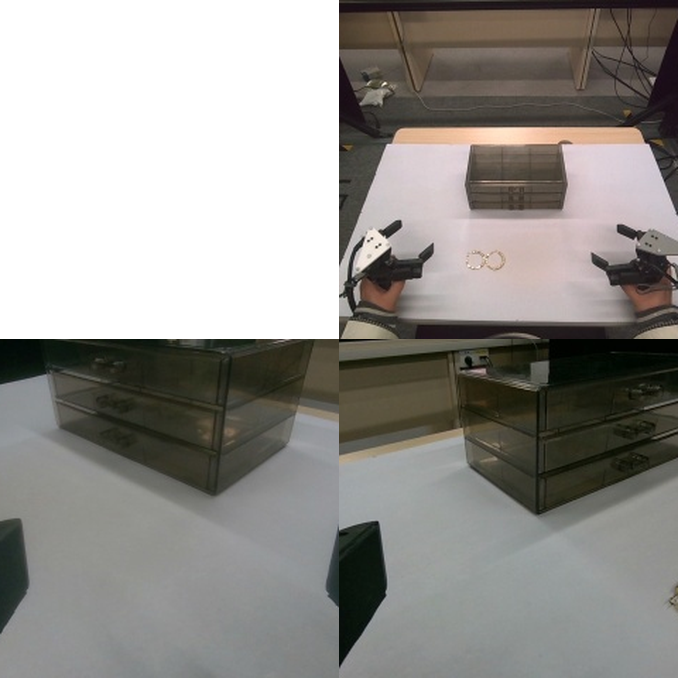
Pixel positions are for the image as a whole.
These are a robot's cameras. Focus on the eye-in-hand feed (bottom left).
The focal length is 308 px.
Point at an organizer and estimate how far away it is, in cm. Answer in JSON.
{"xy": [174, 403], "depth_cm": 23.6}
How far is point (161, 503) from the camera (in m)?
0.245
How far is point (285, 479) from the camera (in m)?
0.270
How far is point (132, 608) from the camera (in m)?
0.165
